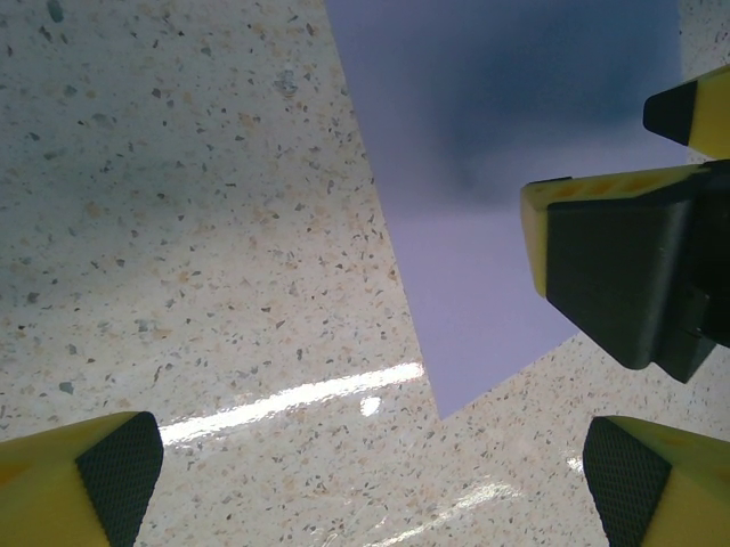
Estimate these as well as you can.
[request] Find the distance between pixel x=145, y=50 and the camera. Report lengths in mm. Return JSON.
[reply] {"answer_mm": 127}
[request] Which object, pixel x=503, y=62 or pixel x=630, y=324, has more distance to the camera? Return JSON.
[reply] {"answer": "pixel x=503, y=62"}
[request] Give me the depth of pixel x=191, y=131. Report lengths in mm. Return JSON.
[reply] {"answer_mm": 136}
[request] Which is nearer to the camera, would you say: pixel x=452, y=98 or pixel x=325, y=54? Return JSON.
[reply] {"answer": "pixel x=325, y=54"}
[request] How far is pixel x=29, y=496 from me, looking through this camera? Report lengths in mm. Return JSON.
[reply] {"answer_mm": 60}
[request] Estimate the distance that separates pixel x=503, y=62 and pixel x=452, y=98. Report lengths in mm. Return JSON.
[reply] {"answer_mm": 31}
